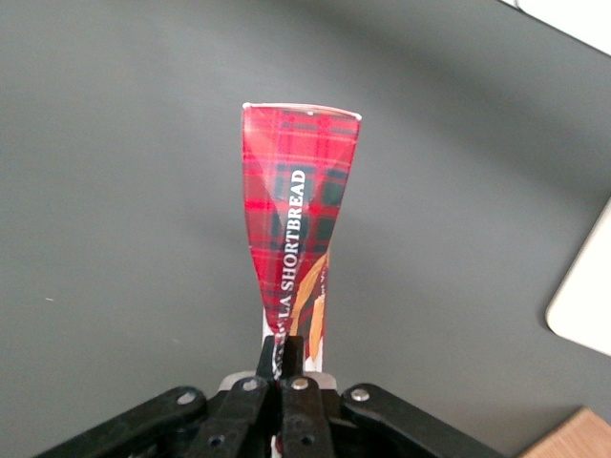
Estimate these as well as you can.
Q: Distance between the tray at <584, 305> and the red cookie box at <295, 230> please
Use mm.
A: 693 mm
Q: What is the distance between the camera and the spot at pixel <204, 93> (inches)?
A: 21.0 in
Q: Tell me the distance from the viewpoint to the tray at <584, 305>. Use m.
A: 0.623 m
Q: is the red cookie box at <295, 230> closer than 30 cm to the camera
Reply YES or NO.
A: YES
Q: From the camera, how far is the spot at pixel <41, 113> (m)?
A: 0.532 m
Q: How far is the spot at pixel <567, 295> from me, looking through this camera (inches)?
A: 24.3 in
